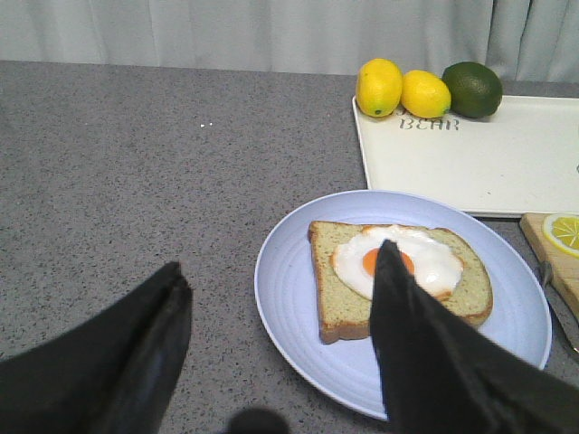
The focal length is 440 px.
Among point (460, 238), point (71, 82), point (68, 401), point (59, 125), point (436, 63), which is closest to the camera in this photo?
point (68, 401)

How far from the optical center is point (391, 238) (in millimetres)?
385

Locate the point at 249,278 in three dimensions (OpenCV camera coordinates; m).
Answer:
(-0.036, 0.071, 0.388)

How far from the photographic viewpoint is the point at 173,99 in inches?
25.26

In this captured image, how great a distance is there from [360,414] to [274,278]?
0.120 meters

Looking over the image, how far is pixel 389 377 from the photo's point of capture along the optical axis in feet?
0.343

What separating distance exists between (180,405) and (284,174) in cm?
27.4

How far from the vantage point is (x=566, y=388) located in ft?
0.224

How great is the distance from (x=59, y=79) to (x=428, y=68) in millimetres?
575

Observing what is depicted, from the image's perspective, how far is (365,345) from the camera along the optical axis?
1.115 feet

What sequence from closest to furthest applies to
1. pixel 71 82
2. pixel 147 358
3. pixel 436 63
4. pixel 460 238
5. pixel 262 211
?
pixel 147 358
pixel 460 238
pixel 262 211
pixel 71 82
pixel 436 63

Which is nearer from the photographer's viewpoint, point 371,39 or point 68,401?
point 68,401

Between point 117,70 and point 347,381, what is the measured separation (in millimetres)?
602

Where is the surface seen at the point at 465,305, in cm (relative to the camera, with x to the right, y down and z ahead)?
(13.5, 8.3, 34.4)

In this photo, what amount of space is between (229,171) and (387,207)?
0.605ft

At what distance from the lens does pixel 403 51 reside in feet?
2.304

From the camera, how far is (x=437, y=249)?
0.376 meters

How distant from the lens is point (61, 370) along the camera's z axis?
0.222 ft

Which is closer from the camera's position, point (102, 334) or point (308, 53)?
point (102, 334)

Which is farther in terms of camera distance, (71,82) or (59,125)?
(71,82)

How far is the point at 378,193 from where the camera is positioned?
0.440 meters

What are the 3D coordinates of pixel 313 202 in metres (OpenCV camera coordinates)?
(0.022, 0.006, 0.422)

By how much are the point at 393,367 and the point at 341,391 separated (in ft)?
0.704
